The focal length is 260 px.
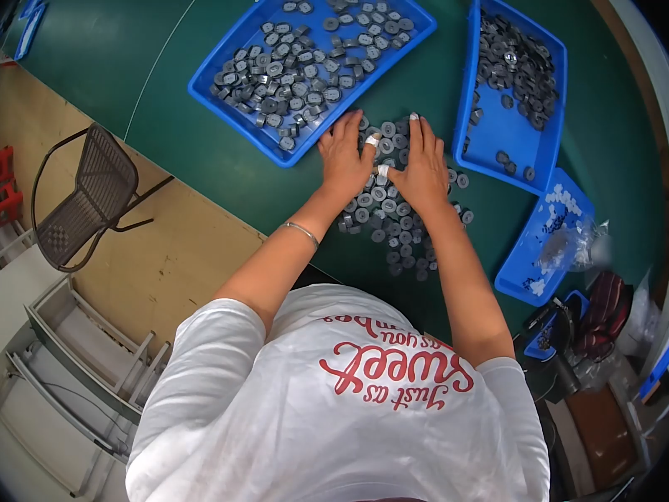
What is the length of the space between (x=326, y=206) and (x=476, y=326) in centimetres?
27.2

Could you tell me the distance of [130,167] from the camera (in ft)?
2.516

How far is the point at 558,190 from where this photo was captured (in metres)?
0.439

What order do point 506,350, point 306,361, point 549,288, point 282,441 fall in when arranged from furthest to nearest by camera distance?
point 549,288
point 506,350
point 306,361
point 282,441

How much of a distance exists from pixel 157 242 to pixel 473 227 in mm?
1716

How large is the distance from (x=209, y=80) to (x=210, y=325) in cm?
40.6

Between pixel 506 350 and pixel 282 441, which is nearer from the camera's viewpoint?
pixel 282 441

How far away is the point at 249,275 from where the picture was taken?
0.307 meters

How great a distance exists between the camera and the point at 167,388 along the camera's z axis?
0.172 m

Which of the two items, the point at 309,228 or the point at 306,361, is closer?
the point at 306,361

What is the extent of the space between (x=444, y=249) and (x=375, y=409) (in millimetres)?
235

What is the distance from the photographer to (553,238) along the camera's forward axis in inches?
19.47

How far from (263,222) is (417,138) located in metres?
0.329

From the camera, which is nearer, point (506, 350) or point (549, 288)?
point (506, 350)

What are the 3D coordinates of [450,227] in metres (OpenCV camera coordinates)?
(0.170, -0.033, 0.350)

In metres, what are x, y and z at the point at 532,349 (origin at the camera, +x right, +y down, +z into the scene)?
(0.725, 0.359, 0.683)

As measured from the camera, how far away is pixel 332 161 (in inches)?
15.27

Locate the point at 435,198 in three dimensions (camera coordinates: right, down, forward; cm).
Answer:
(15.2, -7.7, 36.1)

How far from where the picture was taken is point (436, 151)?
0.372 meters

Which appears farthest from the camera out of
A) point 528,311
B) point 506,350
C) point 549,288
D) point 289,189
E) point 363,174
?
point 528,311

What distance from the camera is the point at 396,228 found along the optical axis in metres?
0.489

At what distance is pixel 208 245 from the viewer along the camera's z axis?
1355mm

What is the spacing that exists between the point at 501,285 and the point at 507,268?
45 mm
